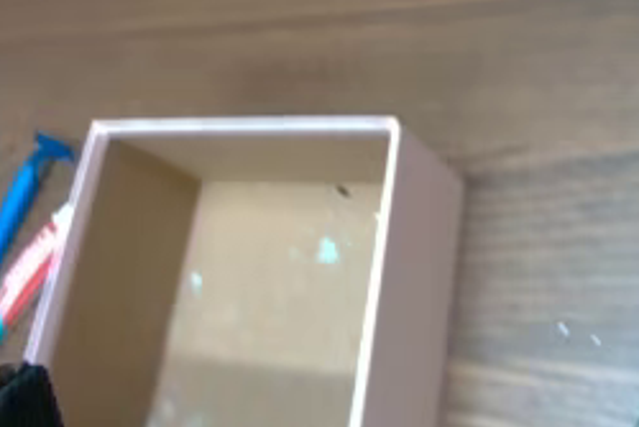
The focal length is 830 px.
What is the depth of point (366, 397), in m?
0.350
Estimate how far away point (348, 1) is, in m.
0.568
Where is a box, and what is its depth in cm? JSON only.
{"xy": [238, 341], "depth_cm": 49.3}
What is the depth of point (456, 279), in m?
0.463
